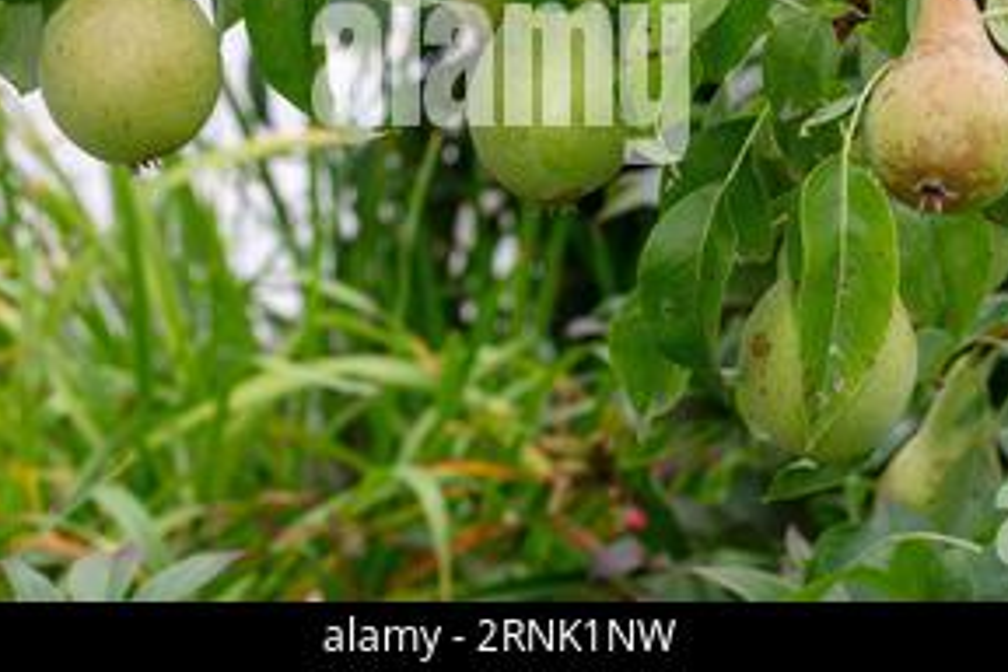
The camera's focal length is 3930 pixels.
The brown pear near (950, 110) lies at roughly 1.4 metres from the camera.
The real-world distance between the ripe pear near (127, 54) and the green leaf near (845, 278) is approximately 0.3 metres.
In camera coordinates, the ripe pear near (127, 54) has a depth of 1.5 metres.
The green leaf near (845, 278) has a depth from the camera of 1.4 metres.
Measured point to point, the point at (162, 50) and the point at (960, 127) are 0.3 metres apart.
